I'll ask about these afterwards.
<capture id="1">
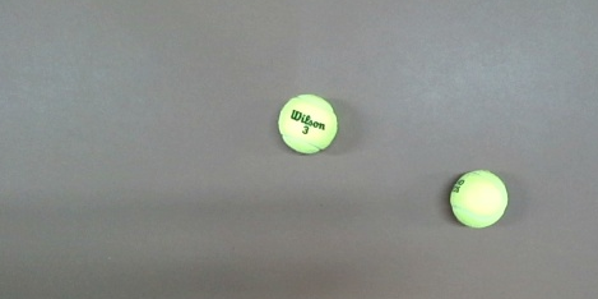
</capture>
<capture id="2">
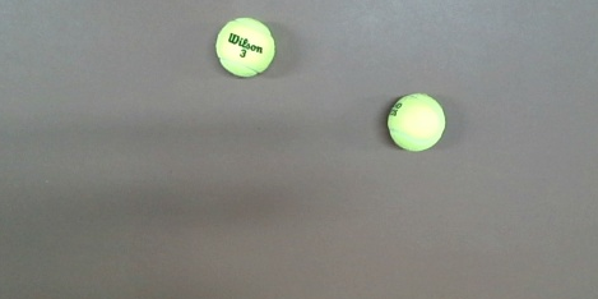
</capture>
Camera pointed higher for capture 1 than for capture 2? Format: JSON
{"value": "yes"}
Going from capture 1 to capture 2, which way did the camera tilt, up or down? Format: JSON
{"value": "down"}
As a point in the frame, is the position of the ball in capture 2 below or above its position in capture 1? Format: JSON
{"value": "above"}
